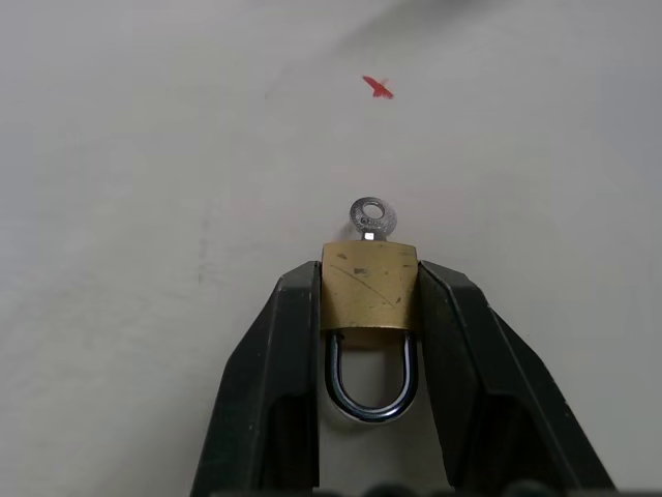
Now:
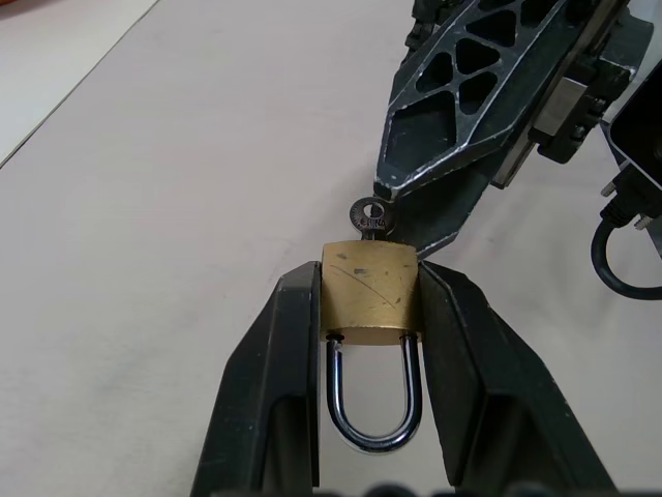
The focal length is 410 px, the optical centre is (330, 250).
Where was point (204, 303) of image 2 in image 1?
[171, 125]
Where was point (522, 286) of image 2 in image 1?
[610, 109]
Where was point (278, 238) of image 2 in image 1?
[274, 57]
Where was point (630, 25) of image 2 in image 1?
moved
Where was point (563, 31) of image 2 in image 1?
moved
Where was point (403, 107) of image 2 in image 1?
moved
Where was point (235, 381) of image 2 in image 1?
on the gripper
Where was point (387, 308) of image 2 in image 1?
moved
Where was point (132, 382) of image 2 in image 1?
[62, 216]
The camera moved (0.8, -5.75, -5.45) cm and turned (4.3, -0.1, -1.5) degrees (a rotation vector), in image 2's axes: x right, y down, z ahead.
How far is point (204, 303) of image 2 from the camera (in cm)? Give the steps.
Same point in image 1: (171, 125)
Lens distortion: small
Without the rotation = (171, 125) rotated by (-4.3, 0.1, 1.5) degrees = (178, 154)
Shift in y = 154 - 303 = -149 px
Pixels from centre = 154 - 250 = -96 px
Depth = (focal length · move down - pixels from centre · move ahead) / shift = (410 · (-5.75) - (-96) · (-5.45)) / (-149) = (-2357.5 - 523.2) / (-149) = -2880.7 / (-149) = 19.3 cm
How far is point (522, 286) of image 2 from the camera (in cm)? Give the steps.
Same point in image 1: (610, 109)
Lens distortion: small
Without the rotation = (610, 109) rotated by (-4.3, 0.1, 1.5) degrees = (608, 150)
Shift in y = 150 - 286 = -136 px
Pixels from centre = 150 - 250 = -100 px
Depth = (focal length · move down - pixels from centre · move ahead) / shift = (410 · (-5.75) - (-100) · (-5.45)) / (-136) = (-2357.5 - 545) / (-136) = -2902.5 / (-136) = 21.3 cm
